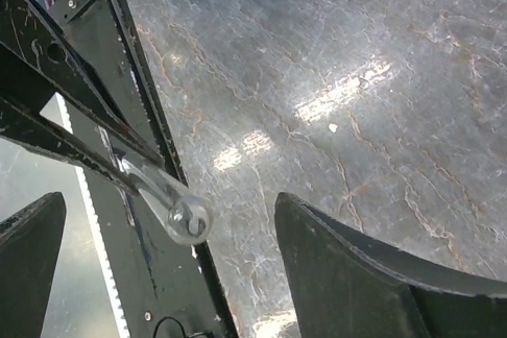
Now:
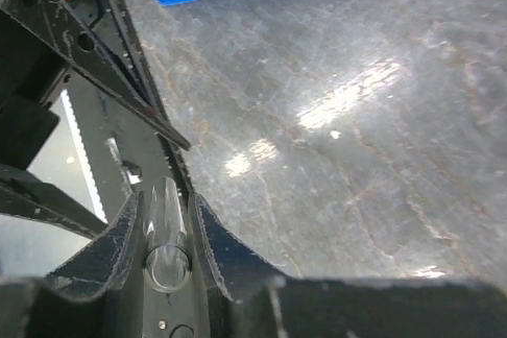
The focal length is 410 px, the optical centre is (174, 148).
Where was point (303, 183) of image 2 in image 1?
[297, 176]
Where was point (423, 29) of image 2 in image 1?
[427, 22]
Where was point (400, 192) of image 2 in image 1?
[397, 188]
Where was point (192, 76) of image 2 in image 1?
[188, 63]
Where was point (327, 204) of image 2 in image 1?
[321, 199]
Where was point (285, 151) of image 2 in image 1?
[281, 143]
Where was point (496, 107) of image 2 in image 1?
[499, 105]
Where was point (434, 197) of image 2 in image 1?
[431, 195]
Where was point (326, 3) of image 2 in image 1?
out of view
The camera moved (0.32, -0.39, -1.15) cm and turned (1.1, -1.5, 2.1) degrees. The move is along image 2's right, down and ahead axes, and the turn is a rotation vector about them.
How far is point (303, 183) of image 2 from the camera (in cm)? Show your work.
Match in image 1: (297, 176)
Lens distortion: small
Without the rotation = (297, 176) rotated by (-1.1, 1.5, -2.1) degrees = (310, 179)
Disparity in x = 310 - 303 = 7 px, too small to triangulate
Estimated depth ~ 35.4 cm
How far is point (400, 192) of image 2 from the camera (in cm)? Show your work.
Match in image 1: (397, 188)
Lens distortion: small
Without the rotation = (397, 188) rotated by (-1.1, 1.5, -2.1) degrees = (413, 188)
Disparity in x = 413 - 400 = 13 px
Pixels from centre = 413 - 174 = 239 px
Depth = (focal length * move right - pixels from centre * move ahead) / disparity = (410 * 0.32 - 239 * (-1.15)) / 13 = (131.2 - (-274.85)) / 13 = 406.05 / 13 = 31.2 cm
